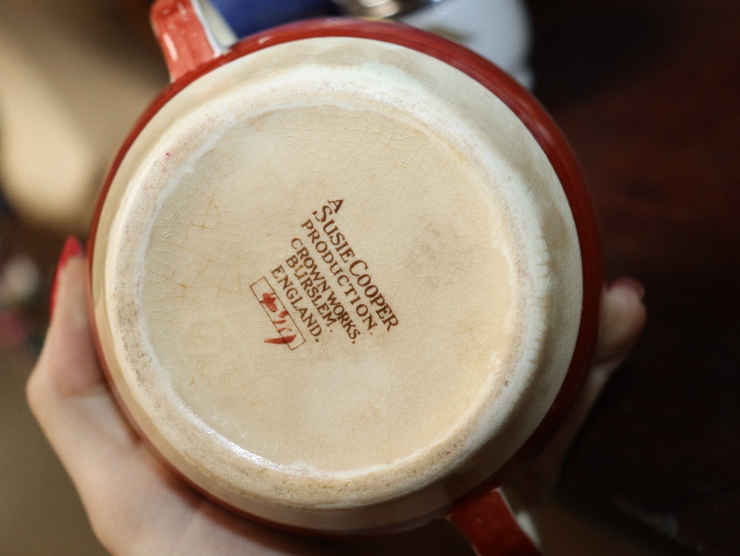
Would a ruler show the cream glazed base as wider than 3 inches? Yes
The cream glazed base — depth in inches? Leave out the unit. 6.5
